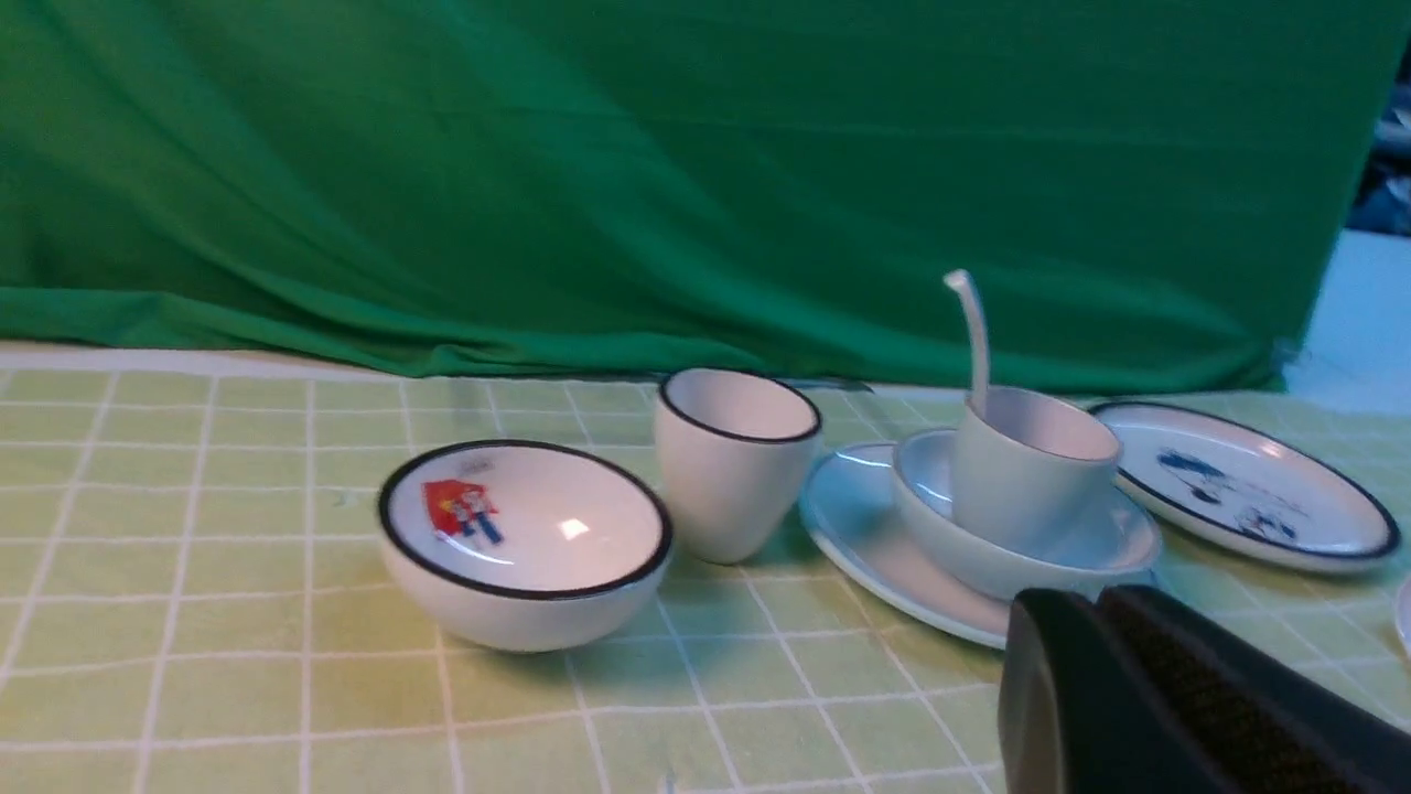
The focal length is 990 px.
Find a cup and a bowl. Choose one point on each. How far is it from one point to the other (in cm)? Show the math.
Cup: at (742, 492), depth ≈ 43.6 cm
Bowl: at (526, 530), depth ≈ 43.1 cm
Offset across the image ≈ 9.5 cm
Depth offset = 43.6 − 43.1 = 0.5 cm
Total distance = √(offset across the image² + depth offset²) = √(9.5² + 0.5²) = 9.5 cm
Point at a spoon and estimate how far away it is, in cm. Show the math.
Location: (957, 279)
Edges: (957, 269), (985, 397)
Apparent span = √((985 − 957)² + (397 − 269)²) = 131 px
Real span ≈ 6.3 cm
Depth = focal length × real span / apparent span = 990 × 6.3 / 131 = 47.6 cm
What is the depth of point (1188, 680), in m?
0.095
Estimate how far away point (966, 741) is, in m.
0.391
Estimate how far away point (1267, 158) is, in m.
0.728
